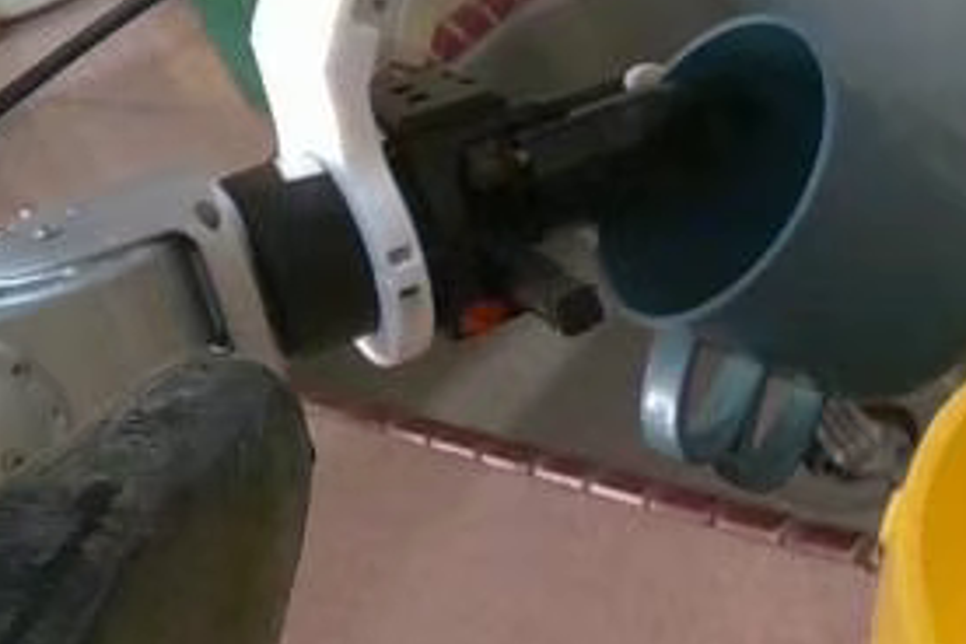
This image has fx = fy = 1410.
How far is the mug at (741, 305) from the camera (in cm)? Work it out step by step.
True size ~ 9.7 cm
Endpoints: (644, 430), (892, 114)
Size in the image = sqrt((892 - 644)**2 + (430 - 114)**2) = 402 px
Distance = focal length * true size / size in the image = 1410 * 9.7 / 402 = 34.0 cm
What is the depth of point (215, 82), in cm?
68.5
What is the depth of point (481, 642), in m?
0.33
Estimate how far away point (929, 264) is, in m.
0.34
